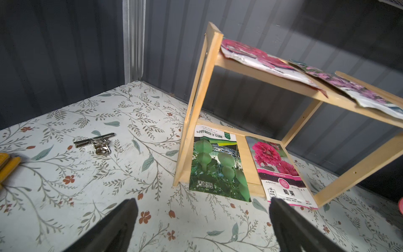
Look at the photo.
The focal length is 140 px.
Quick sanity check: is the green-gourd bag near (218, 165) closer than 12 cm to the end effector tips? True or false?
False
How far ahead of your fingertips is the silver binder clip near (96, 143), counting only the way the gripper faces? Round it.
16 cm
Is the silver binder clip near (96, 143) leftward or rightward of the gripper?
Left
